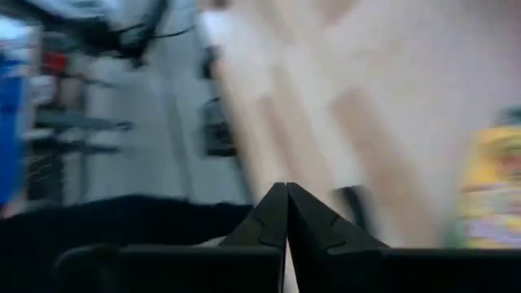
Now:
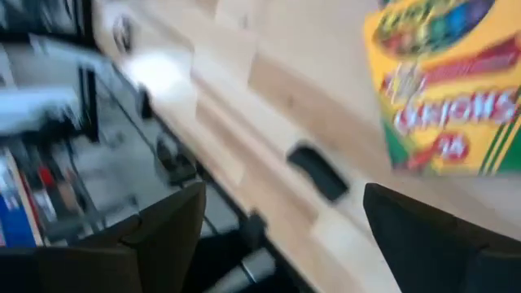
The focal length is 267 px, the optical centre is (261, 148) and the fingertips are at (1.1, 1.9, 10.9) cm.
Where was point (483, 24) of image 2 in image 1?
out of view
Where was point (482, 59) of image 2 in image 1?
out of view
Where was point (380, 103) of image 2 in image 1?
[454, 198]
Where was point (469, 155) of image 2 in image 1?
out of view
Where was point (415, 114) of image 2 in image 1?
[501, 232]
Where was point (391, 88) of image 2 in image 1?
[476, 195]
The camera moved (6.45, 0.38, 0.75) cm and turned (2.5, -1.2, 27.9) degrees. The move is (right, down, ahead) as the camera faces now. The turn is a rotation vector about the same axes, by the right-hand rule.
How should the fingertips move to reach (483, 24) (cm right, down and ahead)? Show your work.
Same point in image 1: out of view, so can't triangulate
Depth ≈ 11.9 cm
Right of the camera = (x − centre x) × depth ÷ focal length = (483 − 261) × 11.9 ÷ 267 = 9.9 cm
Down from the camera = (y − centre y) × depth ÷ focal length = (24 − 148) × 11.9 ÷ 267 = -5.5 cm
From the fingertips = (right, down, depth) − fingertips = (9.9, -5.5, 11.9) − (1.1, 1.9, 10.9) = (8.8, -7.4, 1.0) cm
Between the fingers? no
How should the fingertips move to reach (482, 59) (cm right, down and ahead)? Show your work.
Same point in image 1: out of view, so can't triangulate
Depth ≈ 12.2 cm
Right of the camera = (x − centre x) × depth ÷ focal length = (482 − 261) × 12.2 ÷ 267 = 10.1 cm
Down from the camera = (y − centre y) × depth ÷ focal length = (59 − 148) × 12.2 ÷ 267 = -4.1 cm
From the fingertips = (right, down, depth) − fingertips = (10.1, -4.1, 12.2) − (1.1, 1.9, 10.9) = (9.0, -6.0, 1.3) cm
Between the fingers? no
